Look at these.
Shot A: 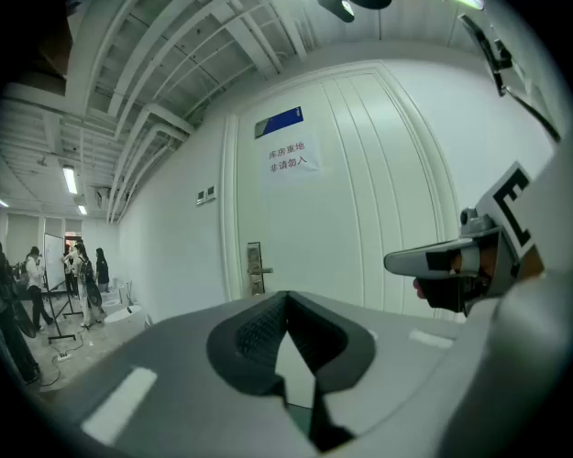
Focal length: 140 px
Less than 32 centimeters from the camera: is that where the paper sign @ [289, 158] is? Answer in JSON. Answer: {"estimate": false}
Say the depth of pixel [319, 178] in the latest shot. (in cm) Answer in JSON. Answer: {"estimate_cm": 54.2}
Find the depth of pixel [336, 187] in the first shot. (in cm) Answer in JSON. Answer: {"estimate_cm": 51.5}
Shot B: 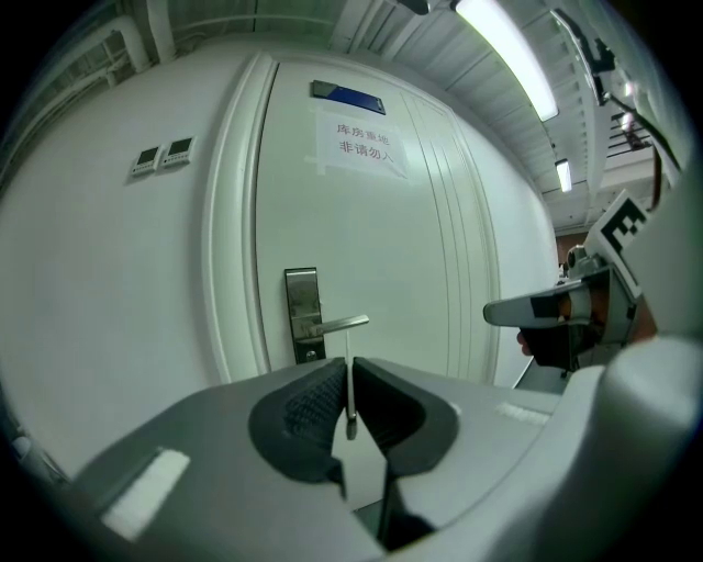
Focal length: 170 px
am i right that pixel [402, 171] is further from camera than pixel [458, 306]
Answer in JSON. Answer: {"estimate": false}
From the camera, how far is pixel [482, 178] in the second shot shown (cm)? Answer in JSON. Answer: {"estimate_cm": 67.8}
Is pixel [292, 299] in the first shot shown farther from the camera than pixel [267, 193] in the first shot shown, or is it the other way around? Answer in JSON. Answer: {"estimate": "pixel [267, 193] in the first shot shown"}
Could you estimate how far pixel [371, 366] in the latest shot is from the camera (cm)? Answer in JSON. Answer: {"estimate_cm": 9.1}
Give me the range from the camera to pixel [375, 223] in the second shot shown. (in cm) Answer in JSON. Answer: {"estimate_cm": 41.7}
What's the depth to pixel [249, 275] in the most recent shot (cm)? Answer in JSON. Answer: {"estimate_cm": 30.4}
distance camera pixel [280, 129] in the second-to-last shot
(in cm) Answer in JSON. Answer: {"estimate_cm": 62.5}
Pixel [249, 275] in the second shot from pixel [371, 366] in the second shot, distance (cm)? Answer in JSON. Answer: {"estimate_cm": 31.2}
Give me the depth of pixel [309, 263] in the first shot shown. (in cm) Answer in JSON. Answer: {"estimate_cm": 54.5}
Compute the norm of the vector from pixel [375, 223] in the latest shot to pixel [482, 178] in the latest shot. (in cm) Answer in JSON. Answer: {"estimate_cm": 81.0}
